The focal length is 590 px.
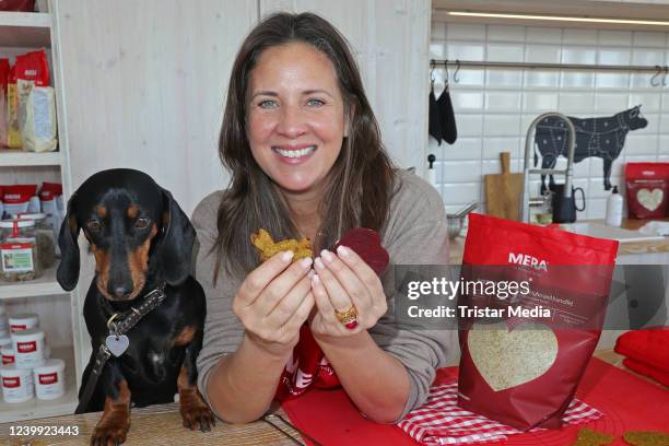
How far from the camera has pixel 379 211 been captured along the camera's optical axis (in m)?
1.09

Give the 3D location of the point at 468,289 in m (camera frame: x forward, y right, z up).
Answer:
(0.90, 0.20, -0.10)

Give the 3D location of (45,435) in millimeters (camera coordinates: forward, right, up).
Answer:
(804, -395, -291)

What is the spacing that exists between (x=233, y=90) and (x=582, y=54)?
79.5 inches

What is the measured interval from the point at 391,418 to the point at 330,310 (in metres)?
0.20

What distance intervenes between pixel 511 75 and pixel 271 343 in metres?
2.05

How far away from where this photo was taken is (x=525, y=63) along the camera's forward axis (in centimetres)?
250

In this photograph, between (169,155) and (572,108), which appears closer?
(169,155)

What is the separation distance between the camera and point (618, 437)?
2.55ft

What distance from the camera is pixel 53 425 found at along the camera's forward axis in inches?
32.6

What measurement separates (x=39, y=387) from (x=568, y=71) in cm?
238

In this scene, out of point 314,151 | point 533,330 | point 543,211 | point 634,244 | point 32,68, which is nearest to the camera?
point 533,330

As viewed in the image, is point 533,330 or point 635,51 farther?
point 635,51

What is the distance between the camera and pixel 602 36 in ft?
8.57

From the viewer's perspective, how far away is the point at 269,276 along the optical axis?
2.39 feet

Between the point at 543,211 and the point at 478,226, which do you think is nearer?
the point at 478,226

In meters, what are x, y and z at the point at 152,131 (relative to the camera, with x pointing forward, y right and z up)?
(1.69, -0.52, 0.26)

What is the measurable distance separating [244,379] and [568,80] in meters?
2.26

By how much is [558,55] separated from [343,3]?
1191 mm

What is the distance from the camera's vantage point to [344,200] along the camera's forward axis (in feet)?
3.69

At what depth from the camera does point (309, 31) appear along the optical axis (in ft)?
3.49

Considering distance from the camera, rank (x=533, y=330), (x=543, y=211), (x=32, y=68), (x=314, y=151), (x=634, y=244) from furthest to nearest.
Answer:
(x=543, y=211) → (x=634, y=244) → (x=32, y=68) → (x=314, y=151) → (x=533, y=330)

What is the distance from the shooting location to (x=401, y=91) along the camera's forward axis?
76.2 inches
